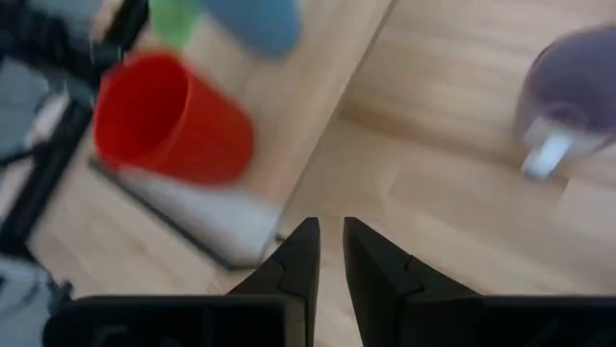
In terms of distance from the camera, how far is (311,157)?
0.25 metres

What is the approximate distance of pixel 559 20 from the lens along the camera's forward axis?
336 mm

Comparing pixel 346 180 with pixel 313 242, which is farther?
pixel 346 180

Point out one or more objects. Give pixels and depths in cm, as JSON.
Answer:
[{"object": "purple-grey mug", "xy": [570, 93], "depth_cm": 27.2}]

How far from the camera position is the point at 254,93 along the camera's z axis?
11.27 inches

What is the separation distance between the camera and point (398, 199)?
14.28 inches

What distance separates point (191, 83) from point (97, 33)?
0.65 m

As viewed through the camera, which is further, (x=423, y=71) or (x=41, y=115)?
(x=41, y=115)

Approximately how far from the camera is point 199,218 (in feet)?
0.90

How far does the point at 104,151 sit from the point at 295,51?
17.4cm

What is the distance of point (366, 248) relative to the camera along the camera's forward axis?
3.19 inches

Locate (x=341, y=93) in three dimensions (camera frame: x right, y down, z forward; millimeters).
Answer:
(29, -66, 252)

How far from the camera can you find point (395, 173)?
14.63 inches

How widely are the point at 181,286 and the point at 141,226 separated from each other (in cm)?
12.8

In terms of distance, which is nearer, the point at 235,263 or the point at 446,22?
the point at 235,263

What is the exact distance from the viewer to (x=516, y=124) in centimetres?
32.7

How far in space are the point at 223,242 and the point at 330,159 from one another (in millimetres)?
194

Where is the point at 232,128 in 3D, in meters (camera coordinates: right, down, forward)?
(-0.054, -0.035, 0.232)
